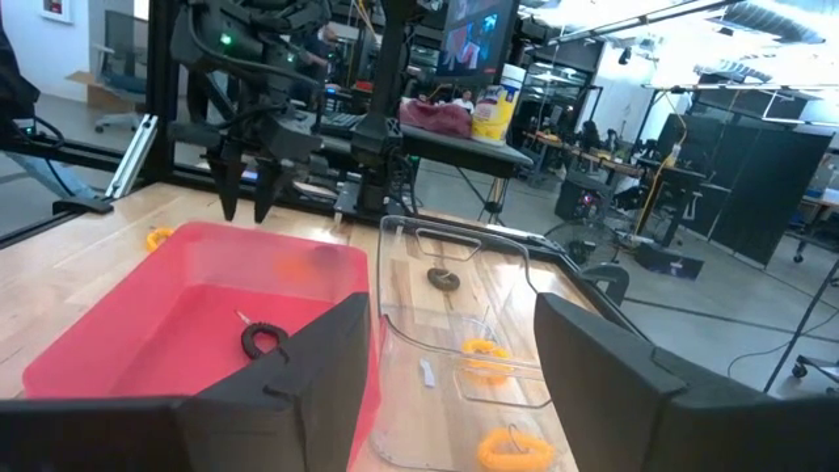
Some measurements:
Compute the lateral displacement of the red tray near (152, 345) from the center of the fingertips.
22.7 cm to the left.

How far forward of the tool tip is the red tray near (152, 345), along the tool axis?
19.5 cm.

